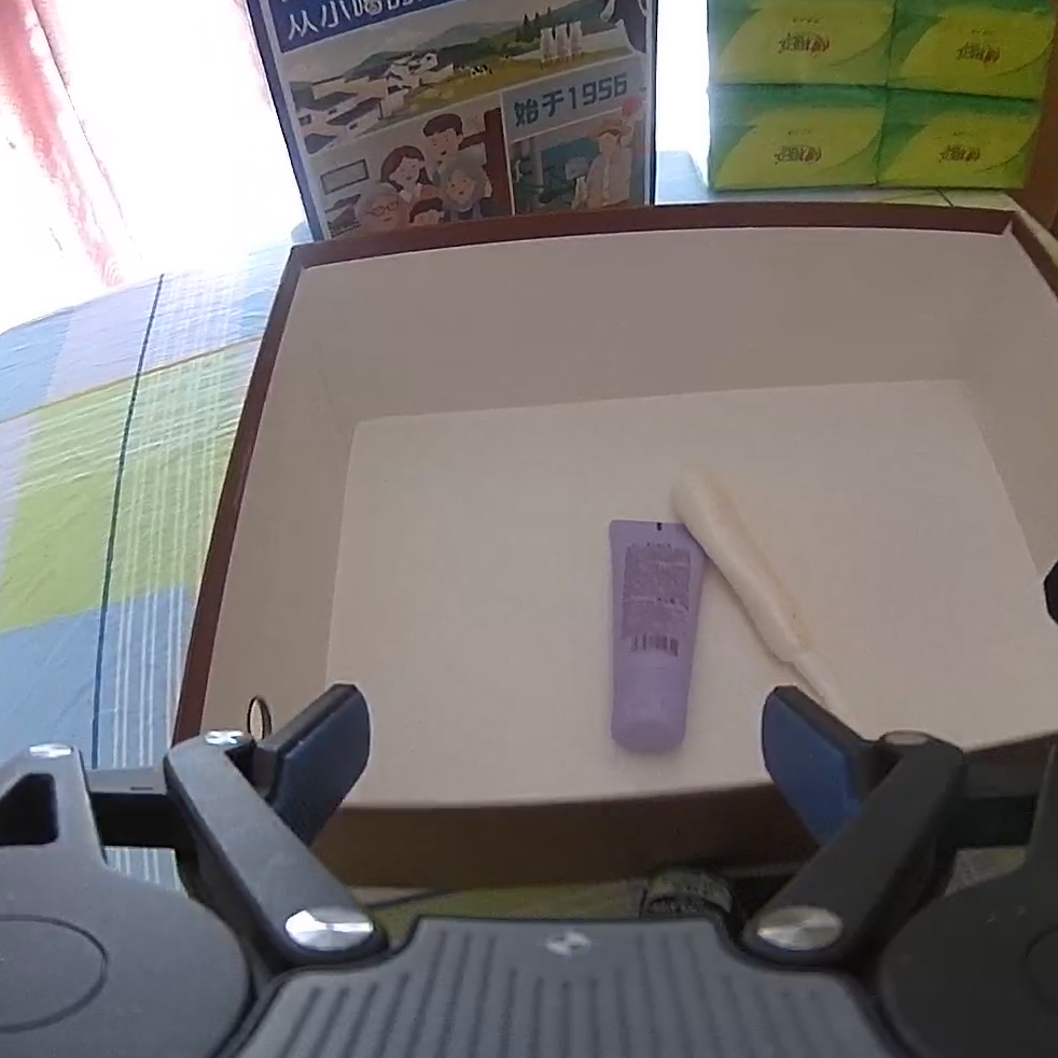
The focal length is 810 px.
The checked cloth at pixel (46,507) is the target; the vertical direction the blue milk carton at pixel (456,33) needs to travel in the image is down.
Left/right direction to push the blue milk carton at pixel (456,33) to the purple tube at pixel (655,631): right.
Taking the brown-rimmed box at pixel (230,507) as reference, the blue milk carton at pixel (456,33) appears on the right side in the photo.
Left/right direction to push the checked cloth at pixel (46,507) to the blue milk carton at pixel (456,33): right.
